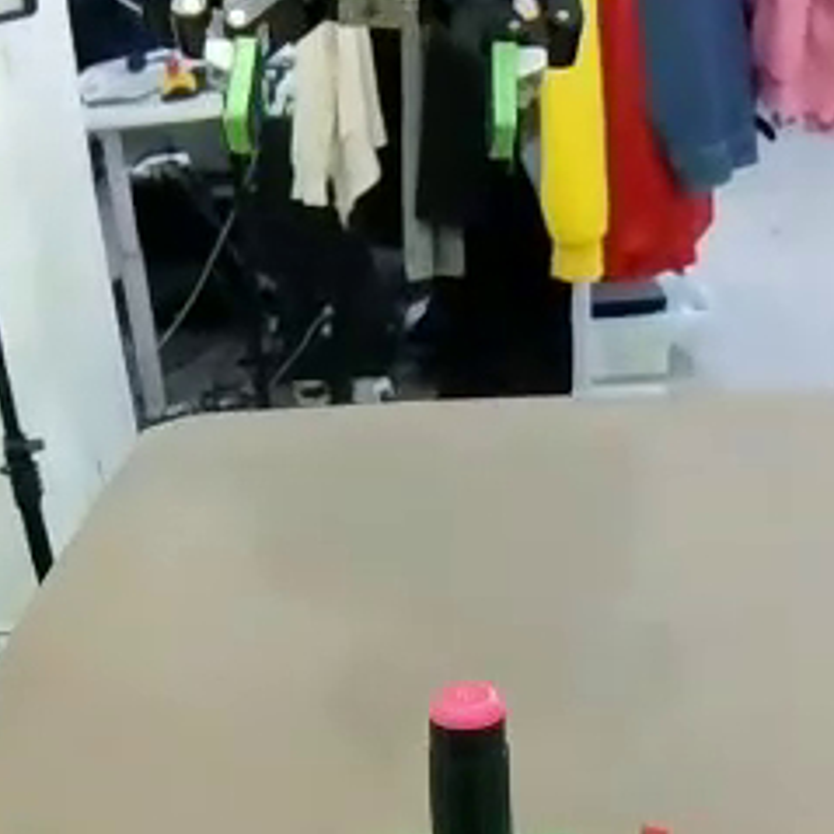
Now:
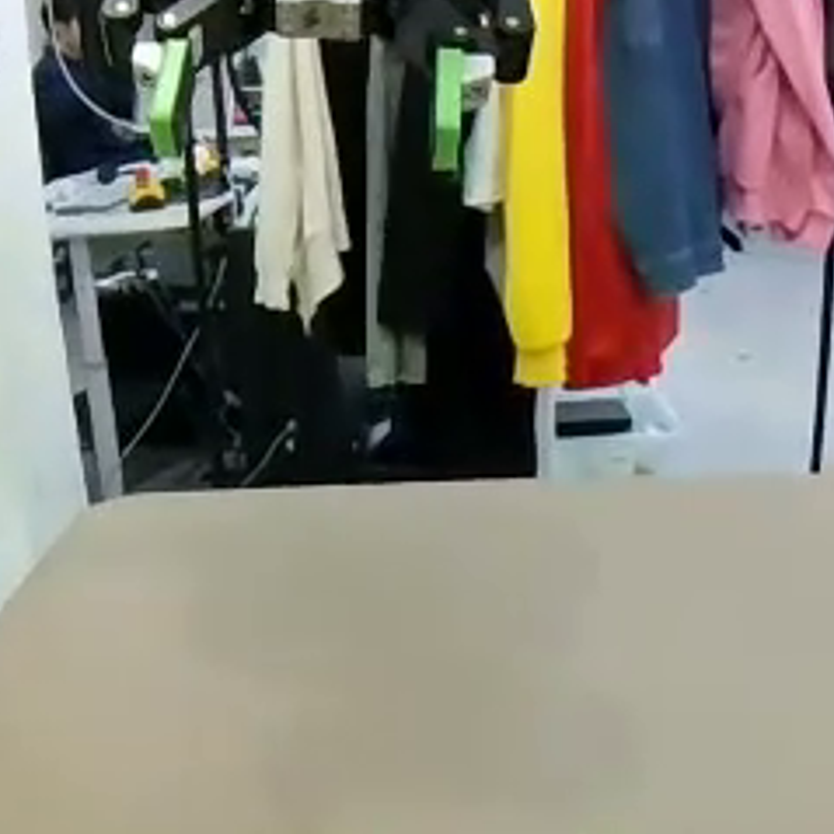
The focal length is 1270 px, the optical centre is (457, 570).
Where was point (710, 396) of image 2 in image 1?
[743, 273]
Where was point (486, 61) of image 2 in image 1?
[539, 53]
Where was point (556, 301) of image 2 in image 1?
[593, 197]
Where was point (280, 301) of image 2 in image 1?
[318, 198]
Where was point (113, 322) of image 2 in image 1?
[146, 209]
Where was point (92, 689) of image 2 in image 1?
[165, 616]
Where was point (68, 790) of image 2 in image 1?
[150, 717]
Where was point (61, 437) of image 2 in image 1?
[101, 331]
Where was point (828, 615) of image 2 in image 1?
out of view
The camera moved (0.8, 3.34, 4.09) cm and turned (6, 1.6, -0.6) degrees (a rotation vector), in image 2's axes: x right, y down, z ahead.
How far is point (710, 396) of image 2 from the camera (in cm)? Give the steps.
In image 1: (743, 273)
Lens distortion: too large to triangulate
Depth by eye ≈ 374.3 cm
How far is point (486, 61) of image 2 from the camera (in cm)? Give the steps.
In image 1: (539, 53)
Lens distortion: too large to triangulate
Depth by eye ≈ 41.7 cm
